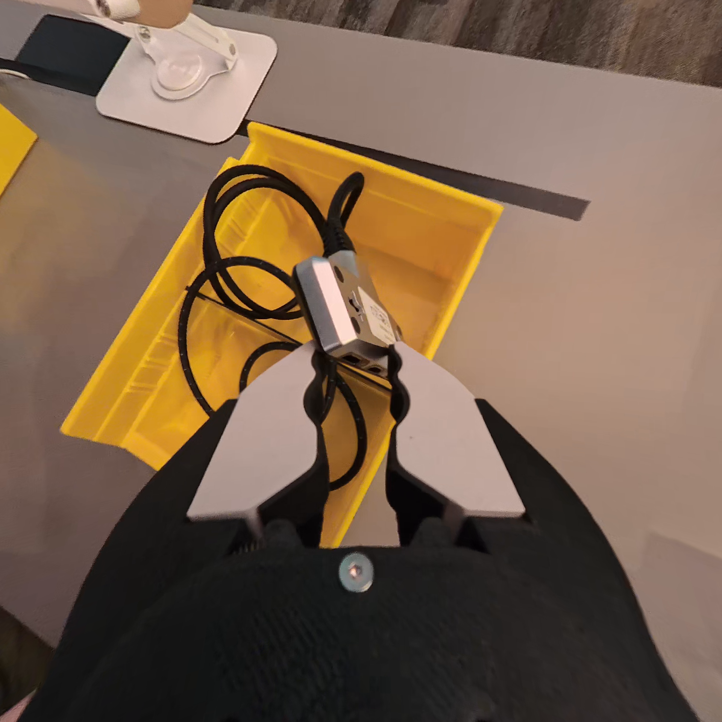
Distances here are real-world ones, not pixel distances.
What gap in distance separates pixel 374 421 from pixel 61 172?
0.529m

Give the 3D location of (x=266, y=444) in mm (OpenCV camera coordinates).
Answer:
(-24, 22, 79)

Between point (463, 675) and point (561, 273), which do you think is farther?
point (561, 273)

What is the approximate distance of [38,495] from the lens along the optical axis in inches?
12.77

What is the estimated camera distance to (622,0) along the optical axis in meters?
1.150

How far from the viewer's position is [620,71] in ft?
3.591

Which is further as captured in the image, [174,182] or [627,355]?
[174,182]

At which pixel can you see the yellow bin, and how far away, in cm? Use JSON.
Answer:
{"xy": [414, 238], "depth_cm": 27.0}

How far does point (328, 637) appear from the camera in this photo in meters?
0.043

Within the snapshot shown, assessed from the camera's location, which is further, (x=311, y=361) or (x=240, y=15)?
(x=240, y=15)

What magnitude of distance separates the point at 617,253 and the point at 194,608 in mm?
389

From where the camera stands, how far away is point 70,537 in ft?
1.020

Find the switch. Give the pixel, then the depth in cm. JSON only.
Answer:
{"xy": [344, 308], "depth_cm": 11.3}

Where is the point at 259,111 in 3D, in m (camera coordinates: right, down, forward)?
(-0.127, -0.312, 0.378)

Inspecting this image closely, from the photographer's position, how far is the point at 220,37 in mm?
355

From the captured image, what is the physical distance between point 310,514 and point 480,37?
182.1cm

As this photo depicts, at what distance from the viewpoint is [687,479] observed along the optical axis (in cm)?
25.1

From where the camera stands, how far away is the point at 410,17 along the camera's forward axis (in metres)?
1.286

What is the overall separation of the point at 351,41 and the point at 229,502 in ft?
1.746
